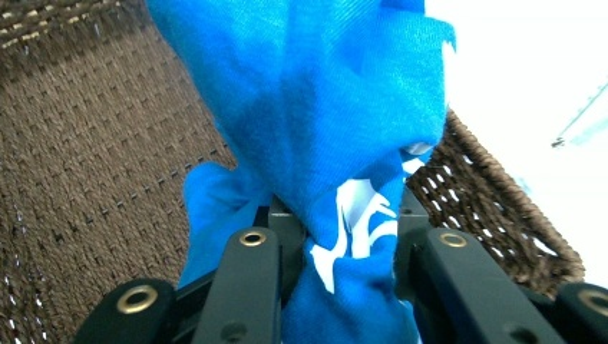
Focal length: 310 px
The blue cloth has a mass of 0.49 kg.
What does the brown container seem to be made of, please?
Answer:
It seems to be made of woven wicker-like strands.
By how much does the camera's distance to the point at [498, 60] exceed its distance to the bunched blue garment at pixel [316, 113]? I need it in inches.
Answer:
9.7 in
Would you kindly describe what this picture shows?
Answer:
A black gripper is holding a bunched blue cloth with white markings over a brown woven basket, with a bright white area to the right.
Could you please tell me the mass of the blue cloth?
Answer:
0.49 kg
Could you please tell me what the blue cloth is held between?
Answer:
The blue cloth is held between the black jaws of the gripper.
